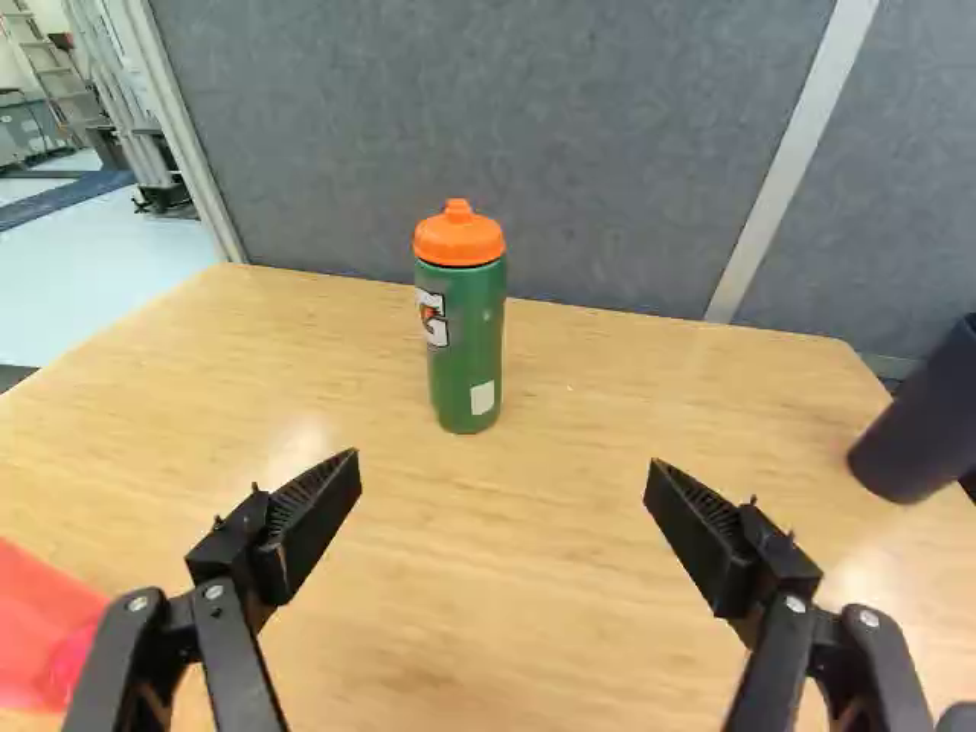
To drag a cursor across this photo from the black cup to the green bottle seen at [459, 244], which way would you move the mouse, right or left?
=> left
If I tell someone standing where the camera is to look right of the green bottle seen at [459, 244] to find the black cup, is that correct advice?
=> yes
